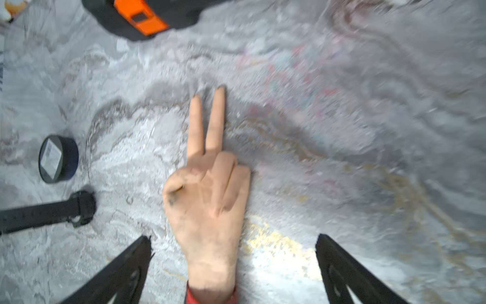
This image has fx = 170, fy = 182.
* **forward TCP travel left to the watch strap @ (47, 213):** 107 mm
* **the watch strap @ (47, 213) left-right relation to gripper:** left
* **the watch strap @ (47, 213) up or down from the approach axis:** down
